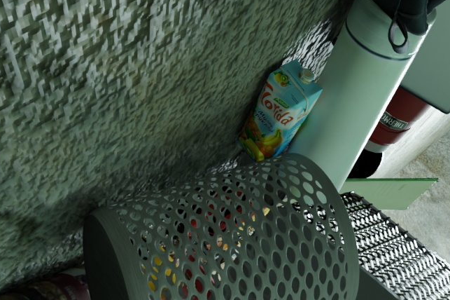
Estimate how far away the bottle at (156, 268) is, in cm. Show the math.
Edges: (133, 237), (167, 299)
Actual size ≈ 7.9 cm
Apparent size = √((167 - 133)² + (299 - 237)²) = 71 px
Focal length ≈ 640 px
Distance = focal length × actual size / apparent size = 640 × 7.9 / 71 = 71.2 cm
